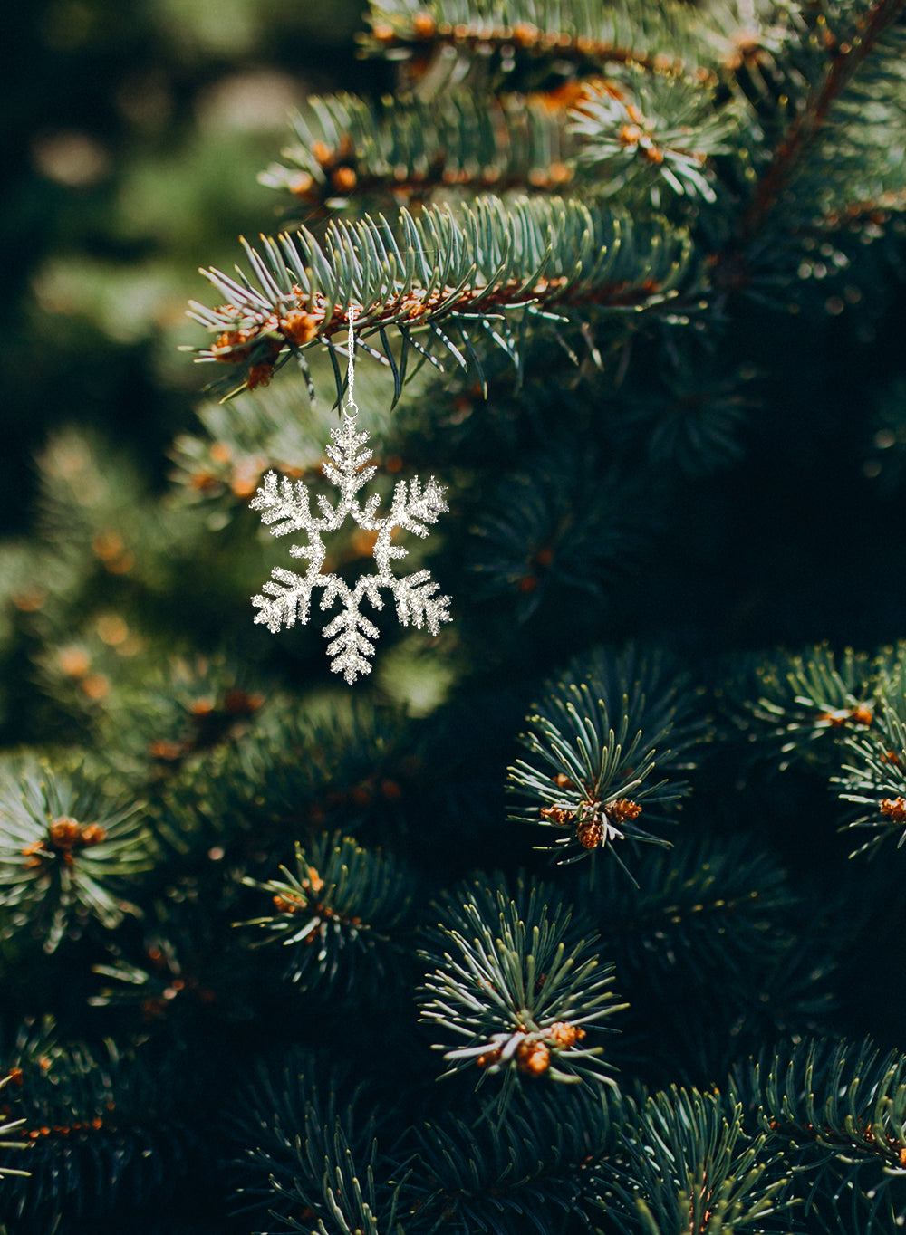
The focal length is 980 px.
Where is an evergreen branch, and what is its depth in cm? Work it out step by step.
Location: (438, 275)
Edges: (190, 312), (684, 243)
Span in pixels = sqrt((684 - 190)^2 + (312 - 243)^2) = 499 px
Real span ≈ 17.1 cm
Distance from the camera = focal length * real span / span in pixels = 980 * 17.1 / 499 = 33.6 cm
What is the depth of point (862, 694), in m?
0.363
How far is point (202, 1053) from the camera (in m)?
0.380
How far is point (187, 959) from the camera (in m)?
0.383
